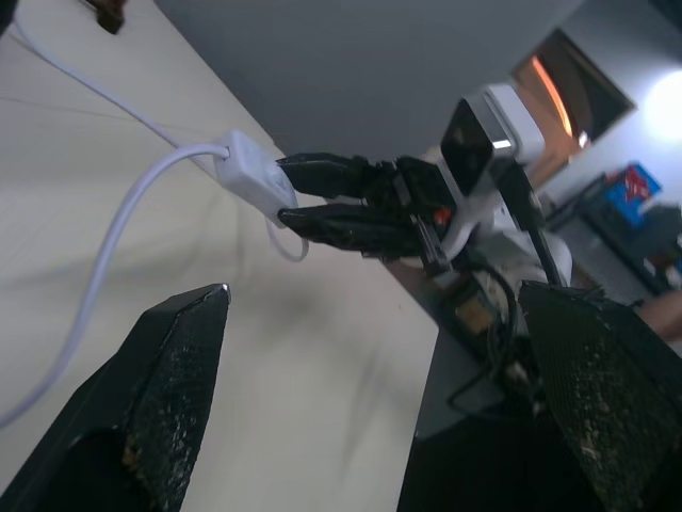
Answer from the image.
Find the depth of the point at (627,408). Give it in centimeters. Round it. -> The point at (627,408) sits about 7 centimetres away.
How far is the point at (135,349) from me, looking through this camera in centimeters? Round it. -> About 7 centimetres.
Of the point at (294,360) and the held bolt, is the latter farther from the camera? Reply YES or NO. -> I don't see any held bolt in this image.
